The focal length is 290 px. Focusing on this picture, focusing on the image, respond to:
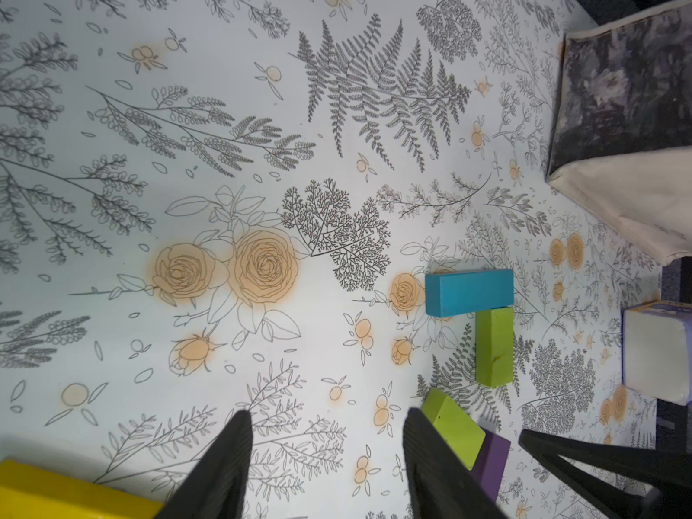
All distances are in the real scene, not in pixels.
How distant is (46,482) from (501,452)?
29.5cm

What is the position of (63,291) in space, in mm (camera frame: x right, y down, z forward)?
(-120, 13, 115)

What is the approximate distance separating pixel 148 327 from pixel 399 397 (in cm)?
16.7

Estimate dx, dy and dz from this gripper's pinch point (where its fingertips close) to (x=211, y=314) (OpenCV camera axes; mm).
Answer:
(-63, -23, 51)

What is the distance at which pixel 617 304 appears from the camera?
412mm

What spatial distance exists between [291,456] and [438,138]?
0.232 metres

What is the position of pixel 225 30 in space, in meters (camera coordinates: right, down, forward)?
(-0.064, -0.114, 0.149)

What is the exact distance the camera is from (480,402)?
26.2cm

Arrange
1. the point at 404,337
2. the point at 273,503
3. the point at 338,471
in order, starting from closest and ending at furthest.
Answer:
1. the point at 273,503
2. the point at 338,471
3. the point at 404,337

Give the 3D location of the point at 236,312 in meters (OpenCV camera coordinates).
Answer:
(-0.059, 0.027, 0.153)

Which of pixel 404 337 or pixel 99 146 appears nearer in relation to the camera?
pixel 99 146

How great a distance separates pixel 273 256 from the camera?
0.164 m

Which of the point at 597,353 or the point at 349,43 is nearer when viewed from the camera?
the point at 349,43

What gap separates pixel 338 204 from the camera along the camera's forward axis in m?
0.187

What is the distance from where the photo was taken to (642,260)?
1.496 ft

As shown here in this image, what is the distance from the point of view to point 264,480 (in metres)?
0.162

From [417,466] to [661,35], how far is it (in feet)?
1.387

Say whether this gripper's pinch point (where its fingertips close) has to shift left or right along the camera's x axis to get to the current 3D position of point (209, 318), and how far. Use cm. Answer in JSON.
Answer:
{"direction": "left", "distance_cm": 6.3}

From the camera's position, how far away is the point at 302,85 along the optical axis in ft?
0.568

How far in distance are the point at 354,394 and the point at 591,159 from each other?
0.297 meters

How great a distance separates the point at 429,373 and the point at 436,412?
2.6 centimetres

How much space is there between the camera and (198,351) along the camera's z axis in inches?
5.63

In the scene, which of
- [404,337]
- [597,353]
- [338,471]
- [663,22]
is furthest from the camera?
[597,353]

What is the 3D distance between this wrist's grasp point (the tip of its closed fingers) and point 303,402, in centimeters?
8.7

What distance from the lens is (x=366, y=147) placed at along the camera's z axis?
199mm

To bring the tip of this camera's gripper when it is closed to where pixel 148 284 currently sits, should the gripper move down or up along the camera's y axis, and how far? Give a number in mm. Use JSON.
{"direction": "up", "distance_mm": 39}

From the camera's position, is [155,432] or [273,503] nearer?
[155,432]
